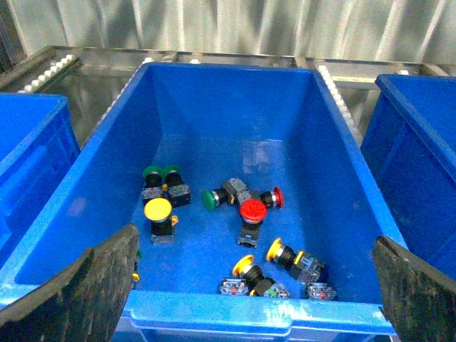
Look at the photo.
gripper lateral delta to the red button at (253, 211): Right by 3.1 centimeters.
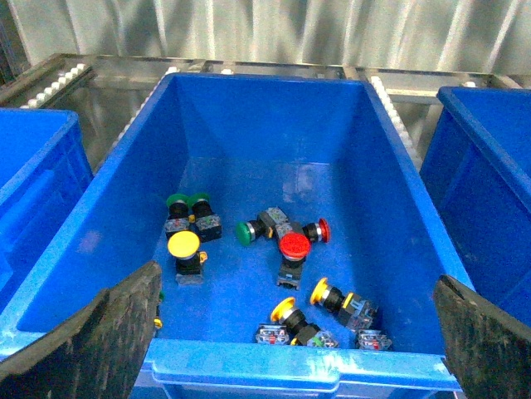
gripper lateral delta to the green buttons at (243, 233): Left by 4.1 centimeters.
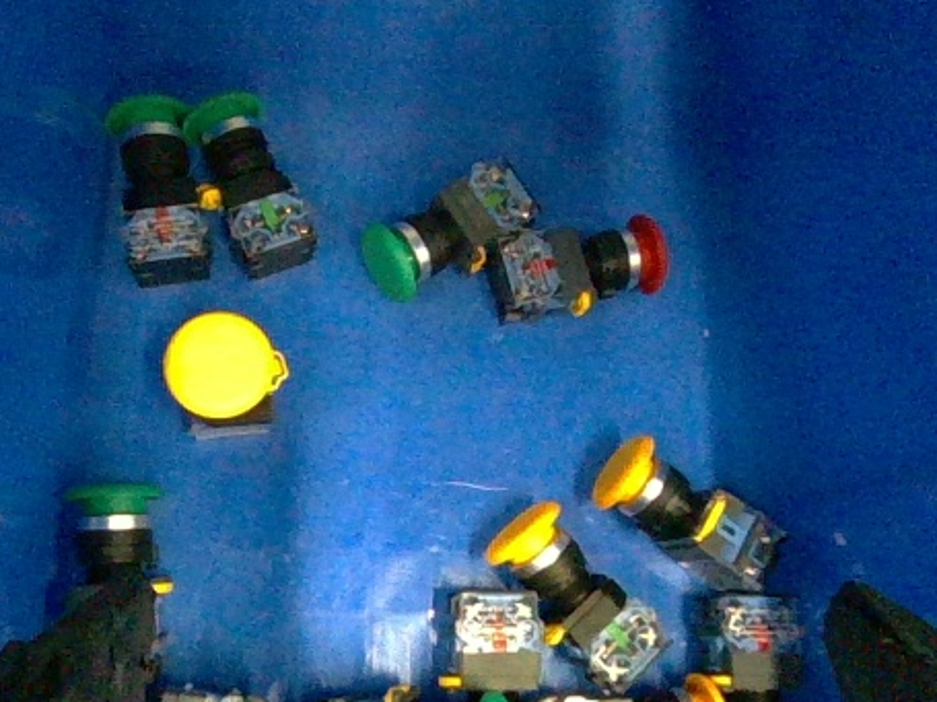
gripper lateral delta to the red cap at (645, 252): Right by 10.2 centimeters.
